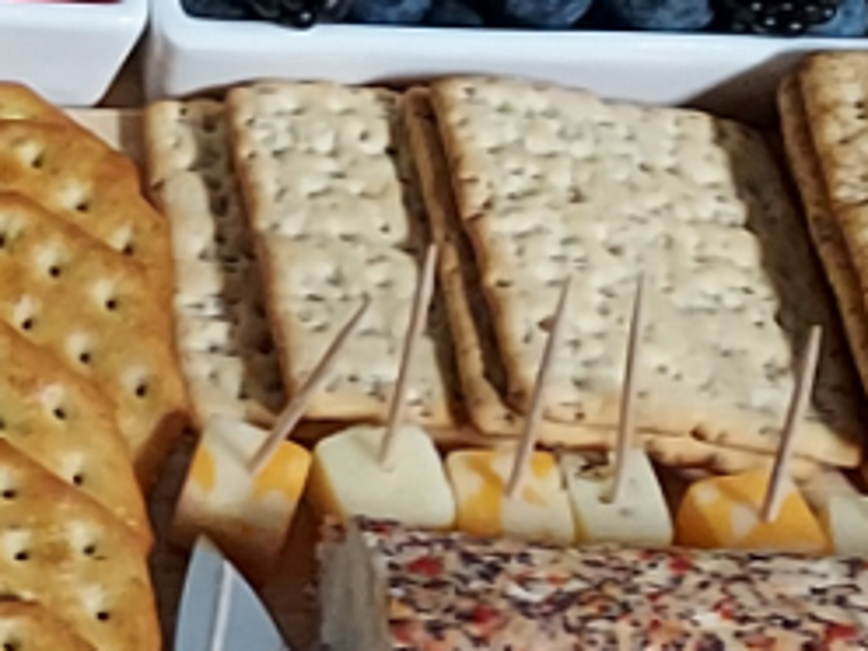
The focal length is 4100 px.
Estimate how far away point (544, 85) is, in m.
0.617
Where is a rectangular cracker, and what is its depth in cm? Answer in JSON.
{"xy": [624, 236], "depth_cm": 59.9}
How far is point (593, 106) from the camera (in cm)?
61.6
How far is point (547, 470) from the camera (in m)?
0.571
